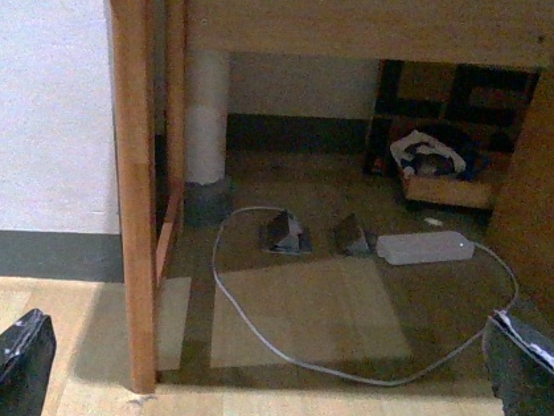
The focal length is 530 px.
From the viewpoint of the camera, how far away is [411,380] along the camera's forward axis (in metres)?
0.81

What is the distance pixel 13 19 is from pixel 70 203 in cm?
31.8

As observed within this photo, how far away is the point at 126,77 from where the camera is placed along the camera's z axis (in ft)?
1.67

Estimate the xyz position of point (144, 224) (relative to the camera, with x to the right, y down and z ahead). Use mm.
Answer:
(-154, 19, 603)

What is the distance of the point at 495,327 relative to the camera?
0.10 meters

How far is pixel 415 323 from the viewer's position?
92.1 cm

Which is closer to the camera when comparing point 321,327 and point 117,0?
point 117,0

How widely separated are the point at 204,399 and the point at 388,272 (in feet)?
1.50

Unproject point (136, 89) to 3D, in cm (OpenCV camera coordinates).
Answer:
(-14.0, -11.8, 51.8)

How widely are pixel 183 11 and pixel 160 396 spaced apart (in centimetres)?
64.3

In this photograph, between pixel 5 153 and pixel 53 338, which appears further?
pixel 5 153

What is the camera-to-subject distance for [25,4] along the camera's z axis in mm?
738

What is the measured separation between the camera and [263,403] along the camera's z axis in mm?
743

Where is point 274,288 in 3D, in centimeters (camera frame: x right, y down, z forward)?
(-0.6, 14.6, 96.4)

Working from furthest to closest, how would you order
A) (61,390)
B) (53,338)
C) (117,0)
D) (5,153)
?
(5,153) > (61,390) > (117,0) > (53,338)

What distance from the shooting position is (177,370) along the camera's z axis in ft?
2.55

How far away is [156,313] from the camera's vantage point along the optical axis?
722 mm

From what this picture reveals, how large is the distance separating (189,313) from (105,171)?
284mm

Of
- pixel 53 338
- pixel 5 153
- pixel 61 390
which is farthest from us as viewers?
pixel 5 153

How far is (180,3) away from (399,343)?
0.68 m

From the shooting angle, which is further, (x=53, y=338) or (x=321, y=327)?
(x=321, y=327)

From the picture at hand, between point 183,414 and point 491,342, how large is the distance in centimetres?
68.2

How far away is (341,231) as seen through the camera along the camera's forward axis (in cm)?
112.6
